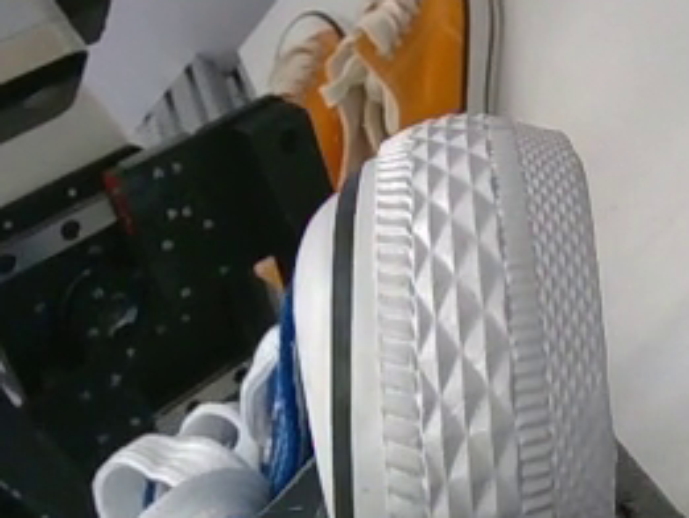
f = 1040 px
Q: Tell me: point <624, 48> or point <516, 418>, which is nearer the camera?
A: Point <516, 418>
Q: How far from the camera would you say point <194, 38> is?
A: 94.4 cm
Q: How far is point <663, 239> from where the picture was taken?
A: 43.5 cm
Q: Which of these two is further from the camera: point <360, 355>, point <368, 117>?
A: Point <368, 117>
